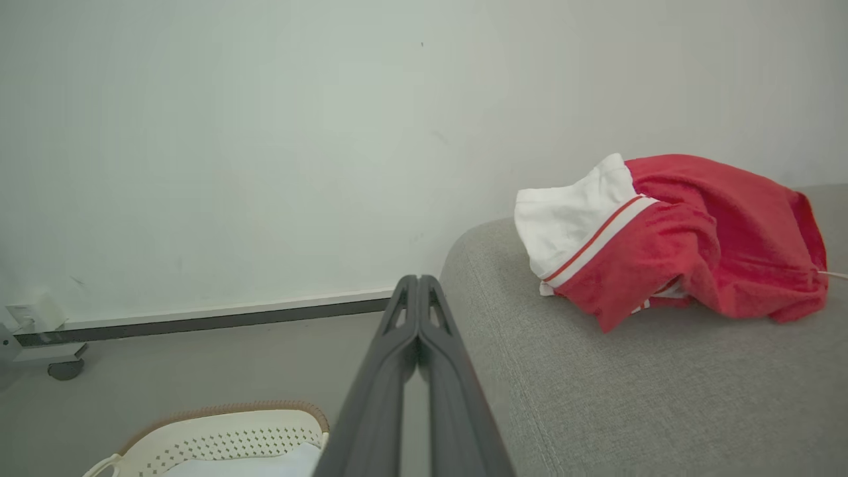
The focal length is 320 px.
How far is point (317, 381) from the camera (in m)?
0.688
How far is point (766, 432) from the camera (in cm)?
17.4
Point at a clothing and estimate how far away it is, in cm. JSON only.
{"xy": [672, 229], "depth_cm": 20.6}
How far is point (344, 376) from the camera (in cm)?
69.2
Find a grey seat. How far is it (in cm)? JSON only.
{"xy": [705, 393], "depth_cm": 20.3}
